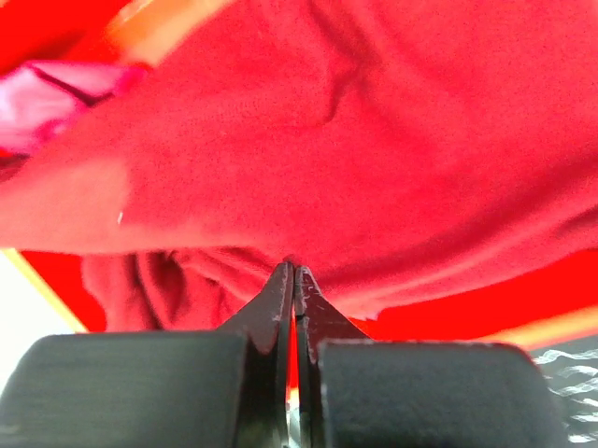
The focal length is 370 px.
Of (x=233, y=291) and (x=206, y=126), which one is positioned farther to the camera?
(x=233, y=291)

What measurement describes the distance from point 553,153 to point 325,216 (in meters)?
0.14

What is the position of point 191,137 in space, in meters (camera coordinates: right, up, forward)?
(-0.055, 0.045, 0.184)

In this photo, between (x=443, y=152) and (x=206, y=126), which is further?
(x=443, y=152)

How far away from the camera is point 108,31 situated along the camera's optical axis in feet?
0.77

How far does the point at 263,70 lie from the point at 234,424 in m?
0.19

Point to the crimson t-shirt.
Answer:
[374, 140]

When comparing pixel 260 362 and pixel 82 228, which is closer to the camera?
pixel 260 362

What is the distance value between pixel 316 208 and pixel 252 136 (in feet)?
0.17

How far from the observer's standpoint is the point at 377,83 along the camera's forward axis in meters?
0.21

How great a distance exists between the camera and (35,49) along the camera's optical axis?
0.670 feet

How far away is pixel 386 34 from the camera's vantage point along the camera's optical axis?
20.4 cm

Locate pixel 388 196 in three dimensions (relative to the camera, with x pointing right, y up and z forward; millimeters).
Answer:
(52, 18, 217)

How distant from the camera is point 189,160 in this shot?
0.604 feet

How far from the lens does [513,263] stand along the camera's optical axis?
22.2 centimetres

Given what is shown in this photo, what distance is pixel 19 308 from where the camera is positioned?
0.37 metres

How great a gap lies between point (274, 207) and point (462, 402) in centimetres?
17.1

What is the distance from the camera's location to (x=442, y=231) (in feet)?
0.73
